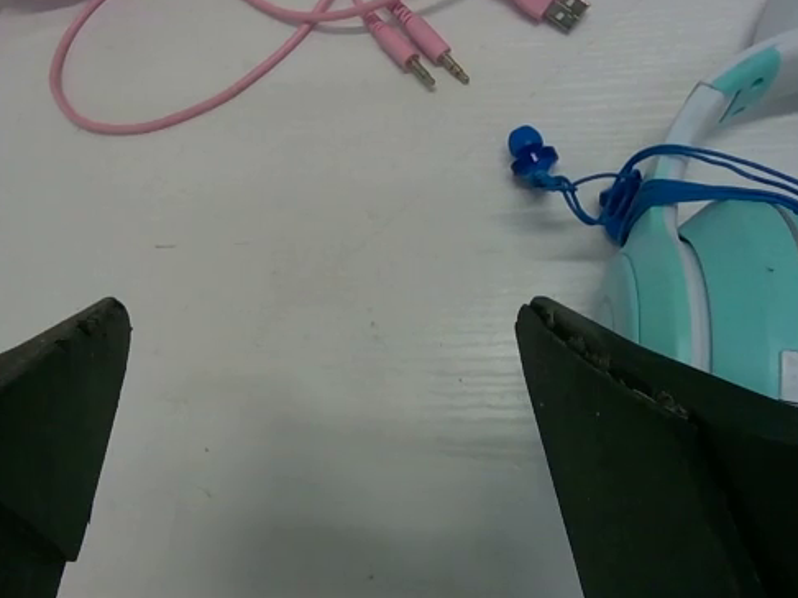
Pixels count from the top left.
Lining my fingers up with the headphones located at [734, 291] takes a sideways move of 9.3cm right.
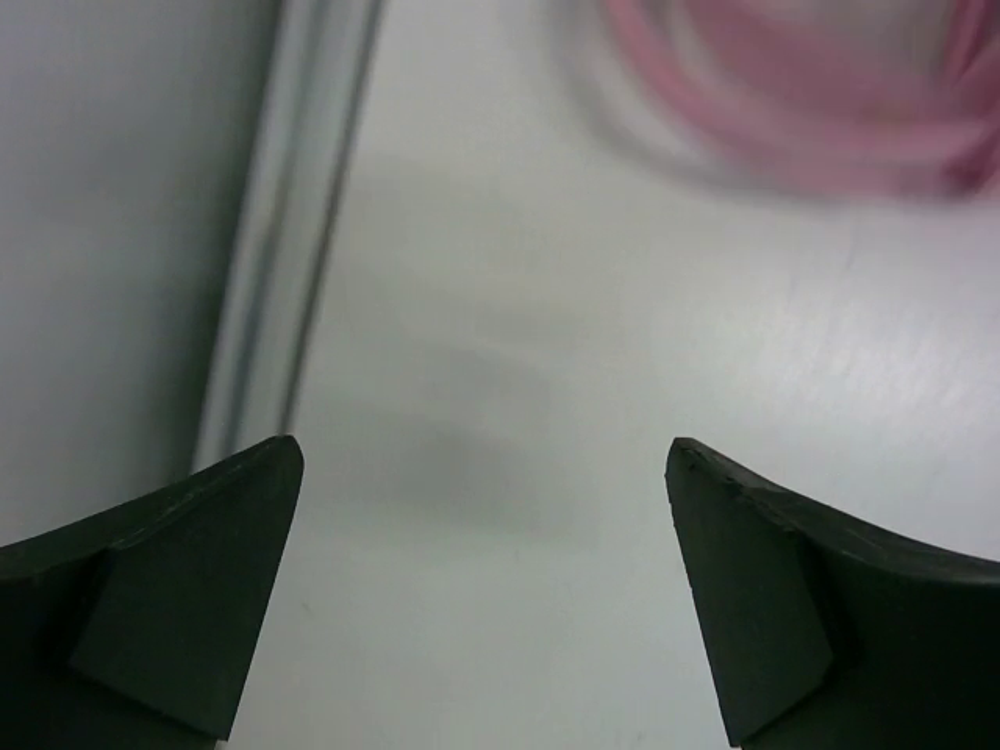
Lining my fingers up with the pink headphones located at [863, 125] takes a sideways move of 13.1cm right.
